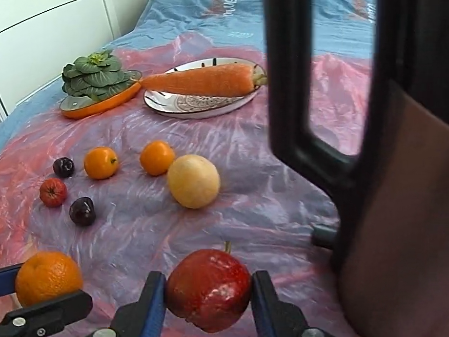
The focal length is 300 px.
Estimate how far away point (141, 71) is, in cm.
56.9
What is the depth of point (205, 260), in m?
0.111
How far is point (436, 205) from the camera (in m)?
0.092
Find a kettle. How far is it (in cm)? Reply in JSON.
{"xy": [436, 166], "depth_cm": 8.6}
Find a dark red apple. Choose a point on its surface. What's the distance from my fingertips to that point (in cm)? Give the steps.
Where the fingertips would meet: pixel (209, 283), depth ≈ 12.9 cm
Dark red apple: pixel (209, 285), depth ≈ 10.4 cm
Forward = object depth - fingertip depth = 10.4 - 12.9 = -2.5 cm
Right of the fingertips ≈ 0.0 cm
Down from the fingertips ≈ -0.6 cm
Total distance = √(forward² + right² + down²) = √((-2.5)² + 0.0² + (-0.6)²) = 2.6 cm
